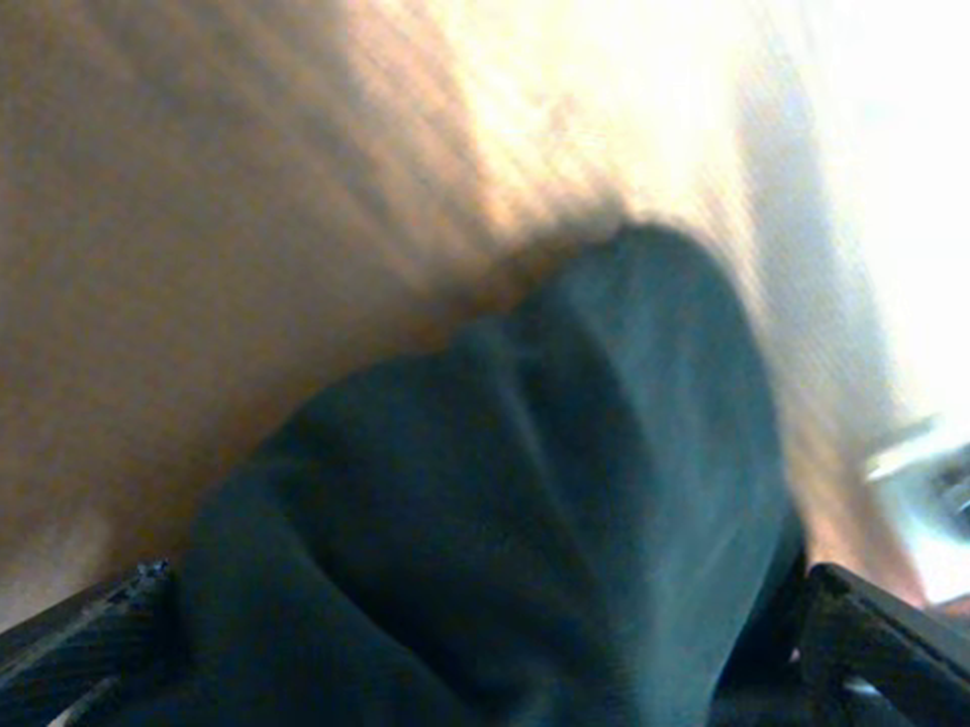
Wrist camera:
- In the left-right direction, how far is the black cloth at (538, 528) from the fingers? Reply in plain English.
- 1.1 cm to the right, more or less.
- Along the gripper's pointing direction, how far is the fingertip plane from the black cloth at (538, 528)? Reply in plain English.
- About 2.1 cm.
